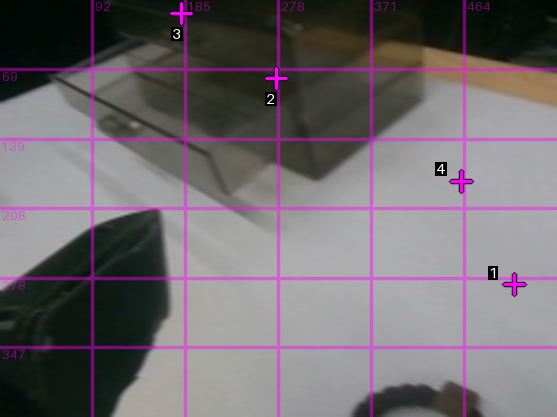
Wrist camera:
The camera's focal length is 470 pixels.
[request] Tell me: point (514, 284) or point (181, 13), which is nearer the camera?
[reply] Point (514, 284)
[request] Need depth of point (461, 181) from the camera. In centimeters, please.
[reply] About 29cm
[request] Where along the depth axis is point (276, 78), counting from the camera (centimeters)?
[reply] About 29cm
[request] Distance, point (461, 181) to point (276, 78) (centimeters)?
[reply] About 14cm
